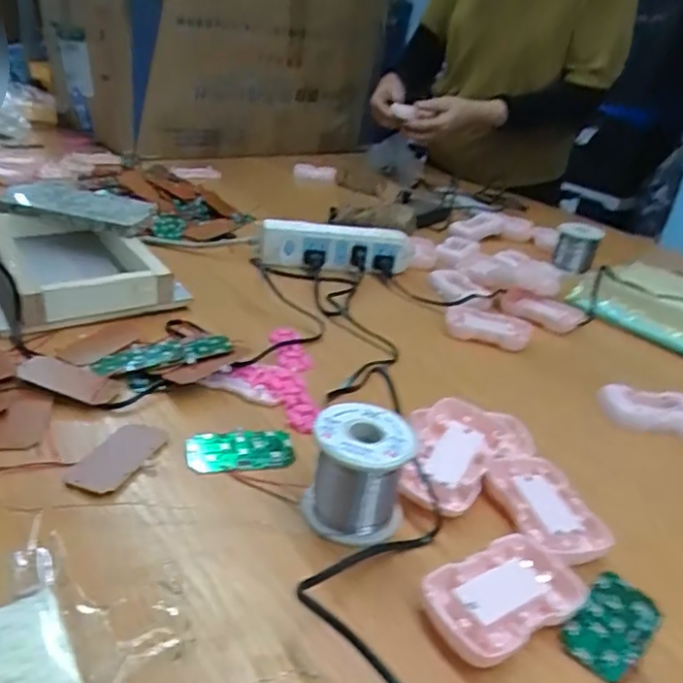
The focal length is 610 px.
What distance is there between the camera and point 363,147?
5.246 ft

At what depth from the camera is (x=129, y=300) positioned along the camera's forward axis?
58.9 cm

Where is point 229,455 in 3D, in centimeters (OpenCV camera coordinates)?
(-8.0, 8.1, 43.0)

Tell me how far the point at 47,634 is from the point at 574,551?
29.6 cm

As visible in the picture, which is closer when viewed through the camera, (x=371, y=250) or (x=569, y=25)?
(x=371, y=250)

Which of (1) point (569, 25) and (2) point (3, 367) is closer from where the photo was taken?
(2) point (3, 367)

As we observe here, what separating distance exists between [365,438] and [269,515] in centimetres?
8.3

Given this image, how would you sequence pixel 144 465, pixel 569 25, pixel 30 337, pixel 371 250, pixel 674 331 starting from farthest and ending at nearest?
pixel 569 25 → pixel 371 250 → pixel 674 331 → pixel 30 337 → pixel 144 465

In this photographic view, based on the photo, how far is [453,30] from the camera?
1318 mm

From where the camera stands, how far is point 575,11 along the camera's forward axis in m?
1.083

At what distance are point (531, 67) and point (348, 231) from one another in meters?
0.661

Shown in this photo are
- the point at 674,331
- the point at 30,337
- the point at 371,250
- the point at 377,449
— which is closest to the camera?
the point at 377,449

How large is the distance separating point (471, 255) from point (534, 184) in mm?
565

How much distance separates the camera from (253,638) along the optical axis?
302 millimetres

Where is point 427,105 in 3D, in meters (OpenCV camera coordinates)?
(0.172, -0.473, 1.211)

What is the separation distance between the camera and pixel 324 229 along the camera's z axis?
780 mm

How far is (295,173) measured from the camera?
121.9 centimetres

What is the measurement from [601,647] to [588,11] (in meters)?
1.112

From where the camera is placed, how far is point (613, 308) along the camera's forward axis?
0.735 m

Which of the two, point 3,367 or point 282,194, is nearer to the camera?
point 3,367

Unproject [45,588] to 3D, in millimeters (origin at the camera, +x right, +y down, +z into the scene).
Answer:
(-153, 127, 313)

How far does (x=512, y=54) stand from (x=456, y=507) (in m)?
1.042

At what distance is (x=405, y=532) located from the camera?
0.383 metres
